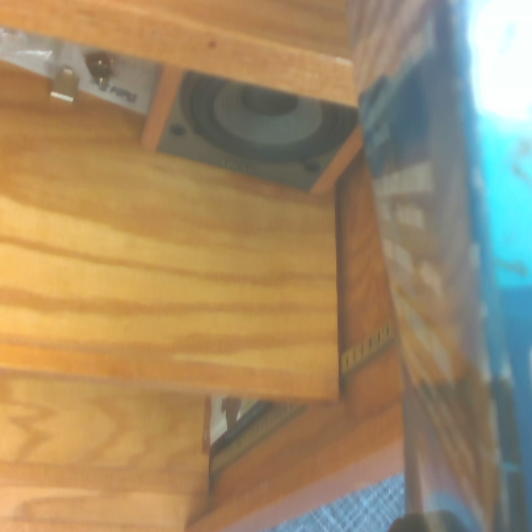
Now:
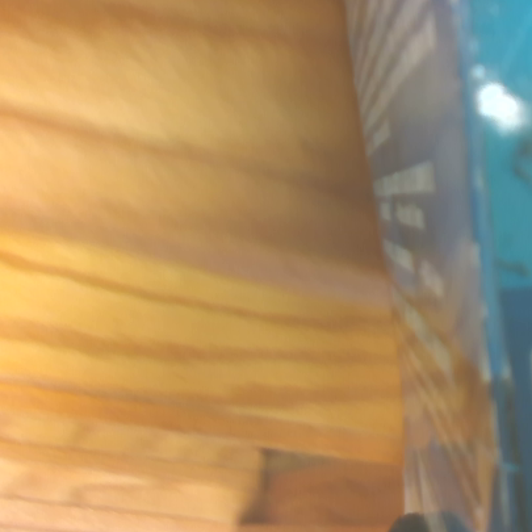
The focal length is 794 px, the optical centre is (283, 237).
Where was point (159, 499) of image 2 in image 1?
[109, 509]
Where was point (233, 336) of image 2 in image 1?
[173, 293]
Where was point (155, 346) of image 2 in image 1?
[101, 302]
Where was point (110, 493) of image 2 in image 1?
[60, 505]
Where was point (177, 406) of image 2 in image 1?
[125, 355]
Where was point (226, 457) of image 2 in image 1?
[174, 463]
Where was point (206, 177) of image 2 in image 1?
out of view
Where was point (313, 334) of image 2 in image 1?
[247, 289]
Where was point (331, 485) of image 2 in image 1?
[276, 454]
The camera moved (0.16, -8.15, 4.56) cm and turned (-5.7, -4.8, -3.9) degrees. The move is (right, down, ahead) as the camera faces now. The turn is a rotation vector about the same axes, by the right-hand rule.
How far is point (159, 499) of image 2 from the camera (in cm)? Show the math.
Same point in image 1: (109, 509)
Lens distortion: small
With the camera's turn undone = (109, 509) rotated by (5.7, 4.8, 3.9) degrees = (167, 410)
Parallax in y = 410 − 499 = -89 px
Pixels from centre = 410 − 237 = 173 px
Depth = (focal length × move down − pixels from centre × move ahead) / parallax = (794 × (-8.15) − 173 × 4.56) / (-89) = (-6471.1 − 788.88) / (-89) = -7259.98 / (-89) = 81.6 cm
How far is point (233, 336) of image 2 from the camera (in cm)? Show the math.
Same point in image 1: (173, 293)
Lens distortion: small
With the camera's turn undone = (173, 293) rotated by (5.7, 4.8, 3.9) degrees = (239, 209)
Parallax in y = 209 − 336 = -127 px
Pixels from centre = 209 − 237 = -28 px
Depth = (focal length × move down − pixels from centre × move ahead) / parallax = (794 × (-8.15) − (-28) × 4.56) / (-127) = (-6471.1 − (-127.68)) / (-127) = -6343.42 / (-127) = 49.9 cm
